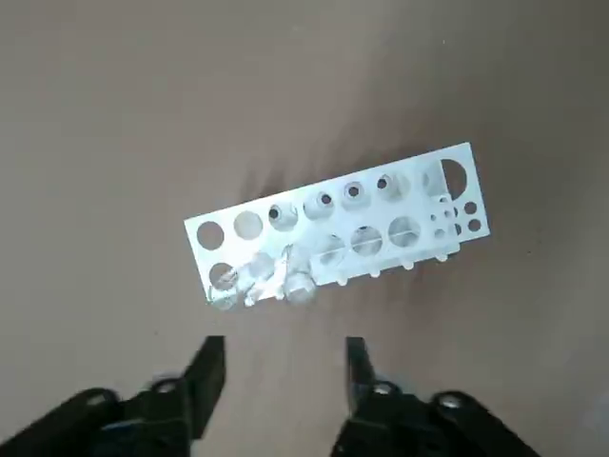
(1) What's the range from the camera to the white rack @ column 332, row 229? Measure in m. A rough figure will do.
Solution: 0.28 meters
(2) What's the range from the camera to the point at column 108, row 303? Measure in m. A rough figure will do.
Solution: 0.41 meters
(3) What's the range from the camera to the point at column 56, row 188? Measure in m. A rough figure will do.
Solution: 0.40 meters
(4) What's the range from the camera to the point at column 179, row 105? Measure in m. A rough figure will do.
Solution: 0.37 meters
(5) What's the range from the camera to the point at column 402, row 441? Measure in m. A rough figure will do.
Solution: 0.09 meters
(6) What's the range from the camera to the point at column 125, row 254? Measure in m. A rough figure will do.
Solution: 0.40 meters
